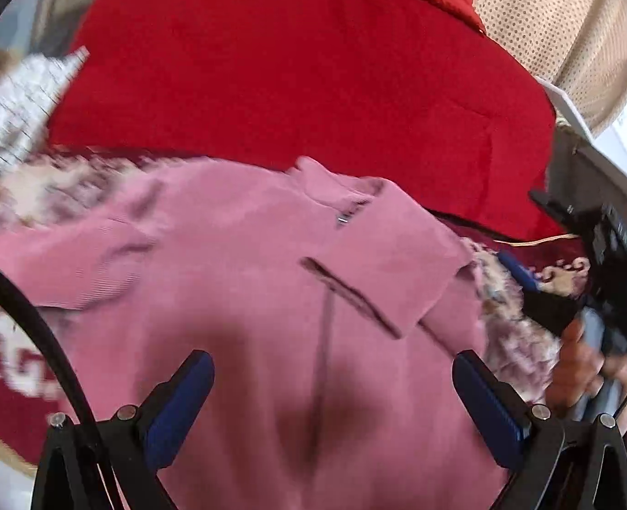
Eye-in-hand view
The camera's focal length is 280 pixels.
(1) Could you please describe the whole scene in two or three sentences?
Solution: A pink zip-up jacket lies spread out on a floral-patterned fabric surface, with one part near the collar folded over. Behind it is a large plain red cushion or fabric-covered object, with patterned cream fabric in the upper right corner. Black gripper fingers with blue pads reach in from the bottom, and a hand holding another dark device is visible at the right edge.
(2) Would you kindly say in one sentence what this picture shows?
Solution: The picture shows a pink zip-up jacket laid out on a patterned surface in front of a gripper with blue-padded fingers.
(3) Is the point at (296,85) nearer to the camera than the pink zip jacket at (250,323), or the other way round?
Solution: the pink zip jacket
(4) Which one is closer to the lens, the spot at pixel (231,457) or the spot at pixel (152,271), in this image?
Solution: the spot at pixel (231,457)
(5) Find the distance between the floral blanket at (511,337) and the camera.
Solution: 0.296 m
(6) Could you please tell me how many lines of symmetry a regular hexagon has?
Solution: A regular hexagon has six lines of symmetry.
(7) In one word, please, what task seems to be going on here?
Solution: Folding
